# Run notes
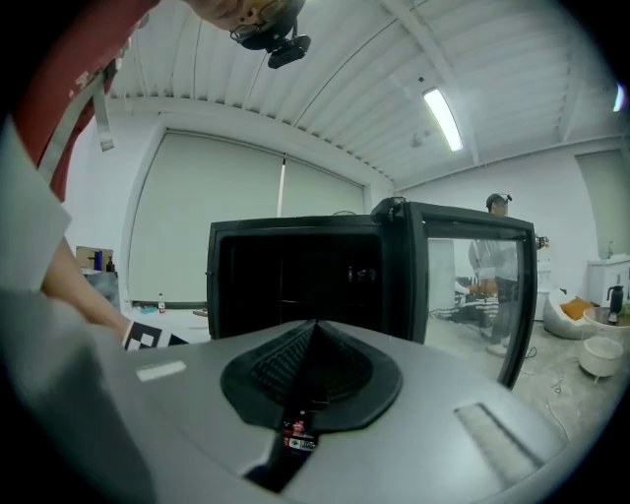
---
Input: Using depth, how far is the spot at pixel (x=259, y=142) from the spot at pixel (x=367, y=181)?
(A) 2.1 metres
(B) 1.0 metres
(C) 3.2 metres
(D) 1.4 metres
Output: A
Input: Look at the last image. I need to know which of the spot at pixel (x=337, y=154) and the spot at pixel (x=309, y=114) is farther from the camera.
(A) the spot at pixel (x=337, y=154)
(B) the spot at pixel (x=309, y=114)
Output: A
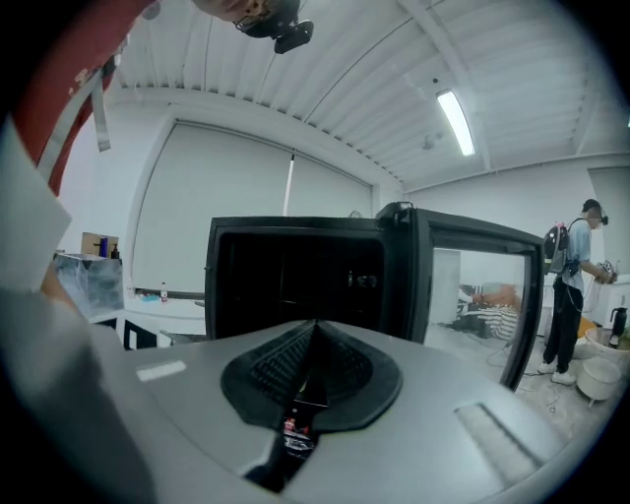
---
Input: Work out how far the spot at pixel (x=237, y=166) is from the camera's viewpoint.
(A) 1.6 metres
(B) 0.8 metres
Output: A
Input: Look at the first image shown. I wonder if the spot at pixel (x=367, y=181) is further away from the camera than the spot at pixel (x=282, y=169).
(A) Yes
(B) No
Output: A
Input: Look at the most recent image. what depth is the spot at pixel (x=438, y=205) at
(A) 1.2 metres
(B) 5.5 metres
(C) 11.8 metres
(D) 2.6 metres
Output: D
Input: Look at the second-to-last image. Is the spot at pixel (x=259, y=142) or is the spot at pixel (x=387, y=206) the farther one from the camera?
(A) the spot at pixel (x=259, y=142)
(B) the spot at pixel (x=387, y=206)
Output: A
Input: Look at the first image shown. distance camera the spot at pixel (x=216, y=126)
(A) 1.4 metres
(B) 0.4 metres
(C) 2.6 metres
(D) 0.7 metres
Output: A
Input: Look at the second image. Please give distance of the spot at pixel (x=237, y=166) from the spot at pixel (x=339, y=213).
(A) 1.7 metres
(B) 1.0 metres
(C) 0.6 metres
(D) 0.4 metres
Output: A
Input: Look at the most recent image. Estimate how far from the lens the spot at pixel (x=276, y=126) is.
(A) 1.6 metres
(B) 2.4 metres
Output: A
